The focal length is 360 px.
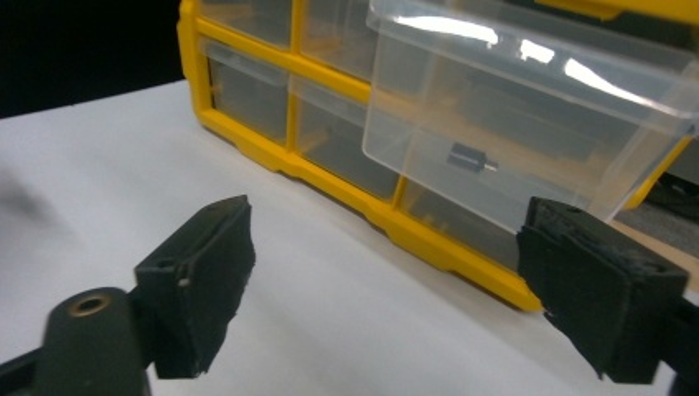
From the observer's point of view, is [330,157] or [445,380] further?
[330,157]

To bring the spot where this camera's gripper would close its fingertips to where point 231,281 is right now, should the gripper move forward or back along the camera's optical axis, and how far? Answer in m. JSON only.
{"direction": "back", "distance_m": 0.030}

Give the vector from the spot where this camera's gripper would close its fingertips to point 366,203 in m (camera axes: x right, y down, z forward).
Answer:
(0.007, -0.001, 0.199)

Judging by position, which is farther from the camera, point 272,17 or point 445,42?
point 272,17

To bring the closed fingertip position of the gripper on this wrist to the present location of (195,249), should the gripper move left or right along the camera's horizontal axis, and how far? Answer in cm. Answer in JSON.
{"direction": "left", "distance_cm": 3.8}

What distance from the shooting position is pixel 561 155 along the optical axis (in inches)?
5.49

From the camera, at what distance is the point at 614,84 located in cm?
11.0

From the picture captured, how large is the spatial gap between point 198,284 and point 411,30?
4.82 inches

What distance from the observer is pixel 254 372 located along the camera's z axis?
21.2 centimetres

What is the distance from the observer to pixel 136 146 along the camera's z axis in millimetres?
365

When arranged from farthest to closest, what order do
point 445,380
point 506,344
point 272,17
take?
1. point 272,17
2. point 506,344
3. point 445,380

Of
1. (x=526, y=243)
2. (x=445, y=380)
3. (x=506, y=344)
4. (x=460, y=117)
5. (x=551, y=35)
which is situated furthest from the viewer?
(x=506, y=344)

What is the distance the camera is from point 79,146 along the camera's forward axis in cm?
35.2

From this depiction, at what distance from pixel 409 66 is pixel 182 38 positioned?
293 mm

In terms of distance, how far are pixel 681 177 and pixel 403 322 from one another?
5.172ft

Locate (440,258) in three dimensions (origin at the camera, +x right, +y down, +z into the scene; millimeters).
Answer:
(73, 49, 286)

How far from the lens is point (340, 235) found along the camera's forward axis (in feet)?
1.012

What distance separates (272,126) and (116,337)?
1.031 ft

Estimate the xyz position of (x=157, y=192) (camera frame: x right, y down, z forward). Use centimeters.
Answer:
(-17.1, -0.5, 31.8)

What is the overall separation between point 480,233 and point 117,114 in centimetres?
40.5

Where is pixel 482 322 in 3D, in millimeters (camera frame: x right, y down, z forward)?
(97, 91, 260)

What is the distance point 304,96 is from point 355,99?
47 millimetres

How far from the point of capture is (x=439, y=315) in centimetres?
26.0

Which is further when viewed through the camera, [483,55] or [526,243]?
[483,55]

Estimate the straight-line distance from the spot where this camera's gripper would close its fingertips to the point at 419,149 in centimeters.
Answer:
7.2

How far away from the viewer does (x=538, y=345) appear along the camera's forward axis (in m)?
0.251

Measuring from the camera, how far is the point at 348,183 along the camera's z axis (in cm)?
32.6
